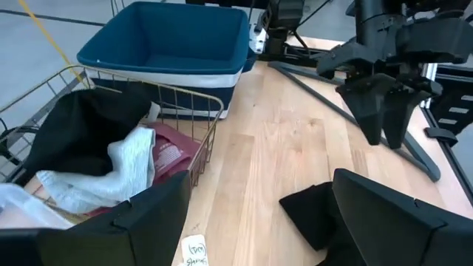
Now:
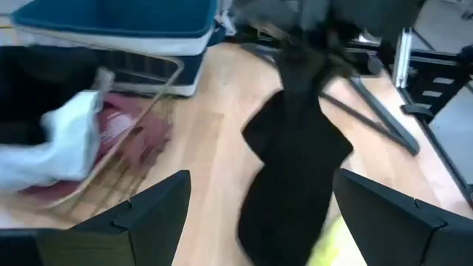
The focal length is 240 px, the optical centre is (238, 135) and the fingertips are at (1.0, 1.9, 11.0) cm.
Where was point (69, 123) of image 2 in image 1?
[132, 158]
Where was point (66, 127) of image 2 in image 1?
[130, 161]
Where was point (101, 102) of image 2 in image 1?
[155, 136]
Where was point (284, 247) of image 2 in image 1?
out of view
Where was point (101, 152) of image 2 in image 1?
[156, 179]
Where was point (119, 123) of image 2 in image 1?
[170, 153]
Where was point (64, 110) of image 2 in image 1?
[127, 146]
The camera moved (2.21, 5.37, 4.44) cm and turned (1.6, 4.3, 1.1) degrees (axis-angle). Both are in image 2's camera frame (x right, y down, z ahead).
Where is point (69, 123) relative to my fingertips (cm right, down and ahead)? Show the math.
Match in image 1: (132, 158)
Lens distortion: small
With the camera's turn undone = (132, 158) rotated by (-1.6, -4.3, -1.1) degrees = (110, 168)
Shift in y = 168 - 123 = 45 px
Pixels from centre = 168 - 135 = 33 px
Depth = (focal length * move down - pixels from centre * move ahead) / shift = (240 * 5.37 - 33 * 4.44) / 45 = (1288.8 - 146.52) / 45 = 1142.28 / 45 = 25.4 cm
Right of the camera ≈ -18.2 cm
Down from the camera ≈ -1.2 cm
Offset = (right, down, depth) - fingertips = (-18.2, -1.2, 25.4) - (1.0, 1.9, 11.0) = (-19.2, -3.1, 14.4) cm
Between the fingers? no
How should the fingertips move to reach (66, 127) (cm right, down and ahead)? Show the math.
Match in image 1: (130, 161)
Lens distortion: small
With the camera's turn undone = (130, 161) rotated by (-1.6, -4.3, -1.1) degrees = (108, 171)
Shift in y = 171 - 127 = 44 px
Pixels from centre = 171 - 135 = 36 px
Depth = (focal length * move down - pixels from centre * move ahead) / shift = (240 * 5.37 - 36 * 4.44) / 44 = (1288.8 - 159.84) / 44 = 1128.96 / 44 = 25.7 cm
Right of the camera ≈ -18.7 cm
Down from the camera ≈ -0.9 cm
Offset = (right, down, depth) - fingertips = (-18.7, -0.9, 25.7) - (1.0, 1.9, 11.0) = (-19.7, -2.8, 14.7) cm
Between the fingers? no
